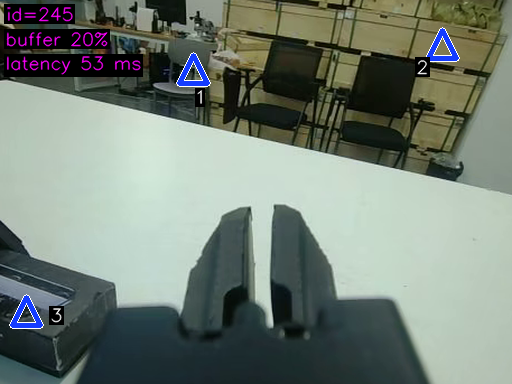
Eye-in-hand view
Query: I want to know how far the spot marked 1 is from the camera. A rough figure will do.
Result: 309 centimeters
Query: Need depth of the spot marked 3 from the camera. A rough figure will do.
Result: 19 centimeters
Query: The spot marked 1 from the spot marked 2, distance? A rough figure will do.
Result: 197 centimeters
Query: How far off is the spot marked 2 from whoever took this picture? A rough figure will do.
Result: 238 centimeters
